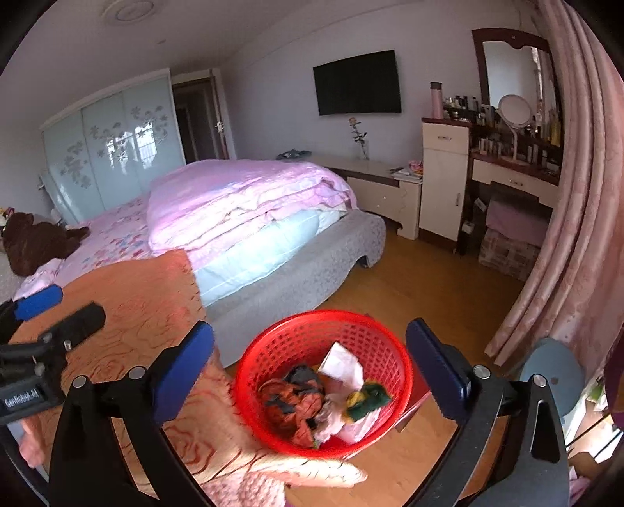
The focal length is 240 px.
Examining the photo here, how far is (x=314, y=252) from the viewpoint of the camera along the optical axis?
99.7cm

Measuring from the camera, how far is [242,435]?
174 millimetres

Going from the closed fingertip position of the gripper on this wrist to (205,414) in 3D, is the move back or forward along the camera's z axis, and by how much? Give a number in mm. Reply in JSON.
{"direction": "forward", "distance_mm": 41}

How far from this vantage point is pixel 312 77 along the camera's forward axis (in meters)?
1.927

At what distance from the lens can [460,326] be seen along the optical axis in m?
0.858

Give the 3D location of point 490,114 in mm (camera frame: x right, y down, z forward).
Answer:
(1093, -860, 942)

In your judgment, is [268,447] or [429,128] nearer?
[268,447]

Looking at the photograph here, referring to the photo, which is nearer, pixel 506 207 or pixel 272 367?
pixel 272 367

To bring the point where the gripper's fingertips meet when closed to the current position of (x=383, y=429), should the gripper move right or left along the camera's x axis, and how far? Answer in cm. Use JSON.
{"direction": "right", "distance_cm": 7.0}

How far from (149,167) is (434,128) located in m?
3.643

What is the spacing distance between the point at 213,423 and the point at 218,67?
4712 mm

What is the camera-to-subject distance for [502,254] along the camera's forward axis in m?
1.046

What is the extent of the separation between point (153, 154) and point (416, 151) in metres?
3.473

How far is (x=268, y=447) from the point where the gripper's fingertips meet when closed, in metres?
0.173

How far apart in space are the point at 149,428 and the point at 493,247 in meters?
1.519

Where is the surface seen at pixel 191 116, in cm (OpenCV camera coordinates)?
(-195.1, -231.1, 310.9)

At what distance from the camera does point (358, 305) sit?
1080 mm

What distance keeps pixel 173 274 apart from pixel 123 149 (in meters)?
3.632

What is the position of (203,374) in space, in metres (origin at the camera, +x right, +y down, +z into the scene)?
(-0.112, 0.123, 0.214)

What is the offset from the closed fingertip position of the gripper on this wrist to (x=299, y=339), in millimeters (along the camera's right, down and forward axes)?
(-16, 85, 213)

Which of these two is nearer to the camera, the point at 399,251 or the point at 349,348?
the point at 349,348

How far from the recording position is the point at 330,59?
1.663m

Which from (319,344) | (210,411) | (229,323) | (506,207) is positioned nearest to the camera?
(210,411)

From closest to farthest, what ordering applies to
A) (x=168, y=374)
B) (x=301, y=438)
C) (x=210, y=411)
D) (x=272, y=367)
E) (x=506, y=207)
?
(x=168, y=374) → (x=210, y=411) → (x=301, y=438) → (x=272, y=367) → (x=506, y=207)

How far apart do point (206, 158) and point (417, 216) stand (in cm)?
351.9

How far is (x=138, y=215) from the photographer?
1.285m

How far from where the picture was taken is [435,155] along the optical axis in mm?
1111
